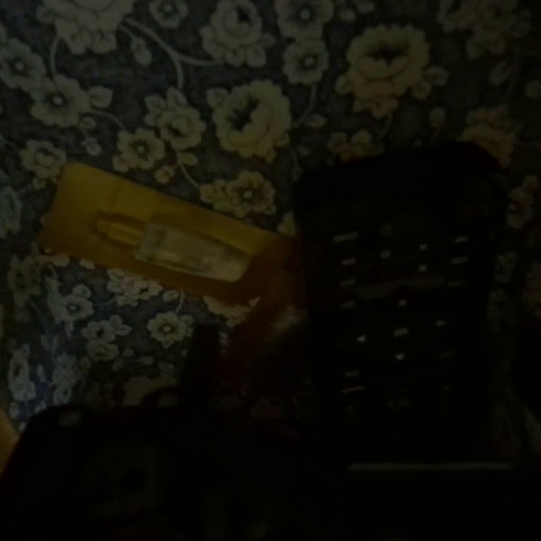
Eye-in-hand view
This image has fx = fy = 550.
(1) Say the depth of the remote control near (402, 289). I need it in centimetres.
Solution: That's 15.9 centimetres.
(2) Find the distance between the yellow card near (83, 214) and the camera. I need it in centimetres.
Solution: Somewhere near 15.4 centimetres.
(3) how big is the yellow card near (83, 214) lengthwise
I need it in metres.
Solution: It measures roughly 0.069 metres.
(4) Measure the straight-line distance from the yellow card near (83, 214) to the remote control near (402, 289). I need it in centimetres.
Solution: About 9.3 centimetres.
